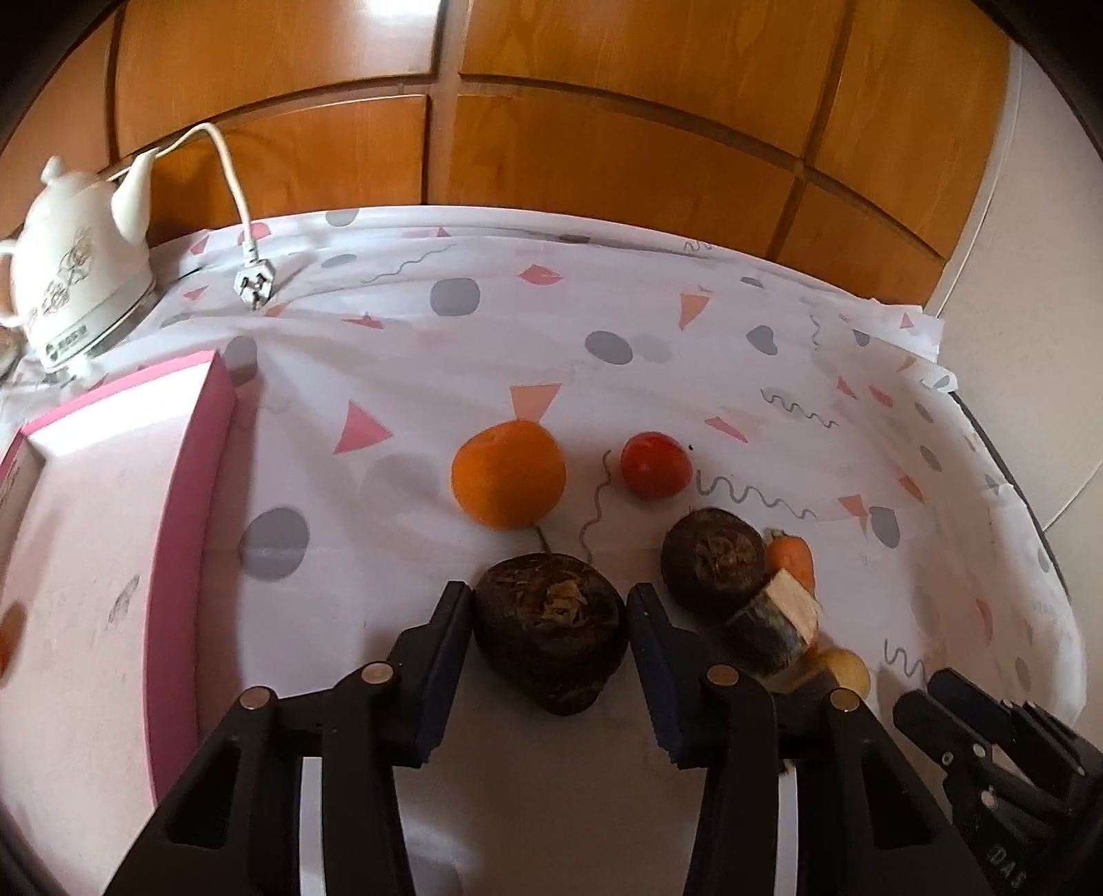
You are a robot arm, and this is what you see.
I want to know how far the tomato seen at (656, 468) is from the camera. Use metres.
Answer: 0.166 m.
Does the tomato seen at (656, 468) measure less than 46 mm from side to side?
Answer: Yep.
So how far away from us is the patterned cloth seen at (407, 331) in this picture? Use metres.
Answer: 0.222 m.
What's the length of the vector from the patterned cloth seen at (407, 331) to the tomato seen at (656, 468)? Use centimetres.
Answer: 15.7 cm.
